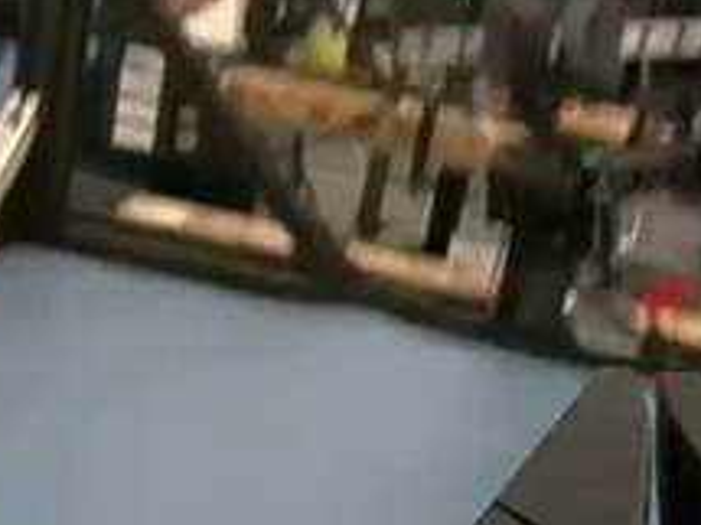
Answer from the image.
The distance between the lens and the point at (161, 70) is 80 cm.
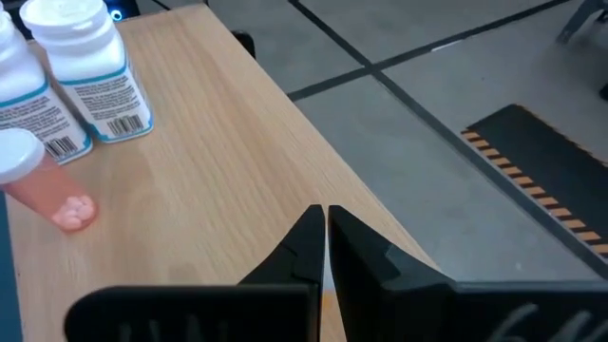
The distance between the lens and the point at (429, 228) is 124 cm.
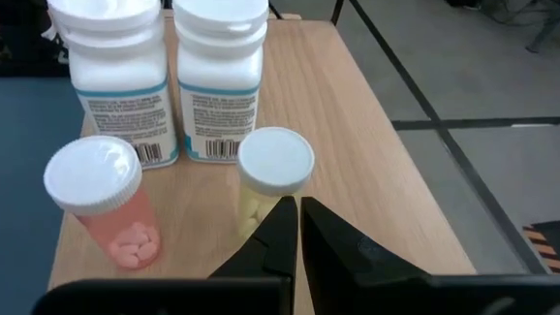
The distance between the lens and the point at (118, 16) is 11 cm.
